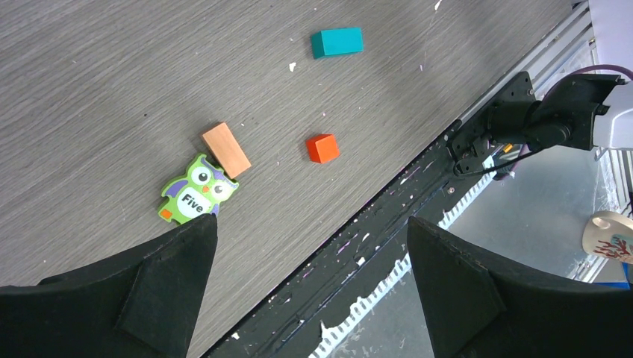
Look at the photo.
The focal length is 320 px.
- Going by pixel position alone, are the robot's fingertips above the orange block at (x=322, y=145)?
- no
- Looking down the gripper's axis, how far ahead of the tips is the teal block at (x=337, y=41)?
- 24.7 cm
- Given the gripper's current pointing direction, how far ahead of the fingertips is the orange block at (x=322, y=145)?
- 17.1 cm
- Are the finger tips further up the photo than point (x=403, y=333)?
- yes
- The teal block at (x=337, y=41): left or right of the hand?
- right
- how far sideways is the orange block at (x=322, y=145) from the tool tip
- right 0.9 cm
